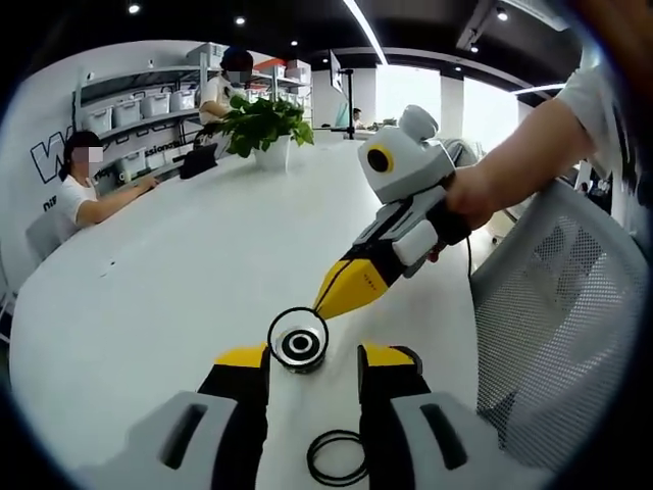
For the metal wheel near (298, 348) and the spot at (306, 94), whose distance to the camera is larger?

The spot at (306, 94).

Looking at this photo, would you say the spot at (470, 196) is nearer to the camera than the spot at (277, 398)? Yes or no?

No.

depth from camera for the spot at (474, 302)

23.7cm.

